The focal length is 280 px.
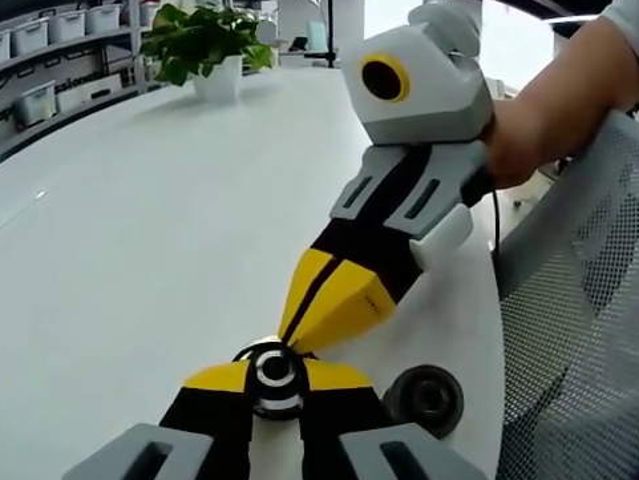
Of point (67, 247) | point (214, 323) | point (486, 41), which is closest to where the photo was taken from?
point (214, 323)

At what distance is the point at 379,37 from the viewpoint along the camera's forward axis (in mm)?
112

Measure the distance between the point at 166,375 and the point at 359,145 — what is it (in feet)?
1.261

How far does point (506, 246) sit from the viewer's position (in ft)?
0.739

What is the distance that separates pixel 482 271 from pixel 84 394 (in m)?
0.303

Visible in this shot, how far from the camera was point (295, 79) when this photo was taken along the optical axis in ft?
3.365

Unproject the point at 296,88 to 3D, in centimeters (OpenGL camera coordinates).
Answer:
(-6.3, 48.7, -81.5)

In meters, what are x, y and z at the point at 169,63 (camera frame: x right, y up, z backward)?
(-0.378, 0.464, -0.552)

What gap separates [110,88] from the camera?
1.687 m

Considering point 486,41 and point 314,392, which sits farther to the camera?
point 486,41

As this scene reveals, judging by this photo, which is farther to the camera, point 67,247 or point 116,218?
point 116,218

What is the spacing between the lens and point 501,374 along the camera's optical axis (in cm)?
13.9

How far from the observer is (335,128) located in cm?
47.0

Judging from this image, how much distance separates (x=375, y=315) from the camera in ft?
0.383

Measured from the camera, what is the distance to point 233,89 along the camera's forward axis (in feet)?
2.221

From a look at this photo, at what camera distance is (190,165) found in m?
0.333

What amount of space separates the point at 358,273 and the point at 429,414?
7.8 centimetres

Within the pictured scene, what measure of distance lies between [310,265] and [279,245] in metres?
0.089

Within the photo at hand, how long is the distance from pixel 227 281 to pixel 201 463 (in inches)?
5.96

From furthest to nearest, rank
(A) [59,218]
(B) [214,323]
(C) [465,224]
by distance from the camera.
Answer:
1. (A) [59,218]
2. (B) [214,323]
3. (C) [465,224]

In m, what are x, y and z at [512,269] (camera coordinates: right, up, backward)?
(0.177, -0.027, -0.213)

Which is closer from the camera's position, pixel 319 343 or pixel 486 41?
pixel 319 343

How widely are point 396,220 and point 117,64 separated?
10.164ft
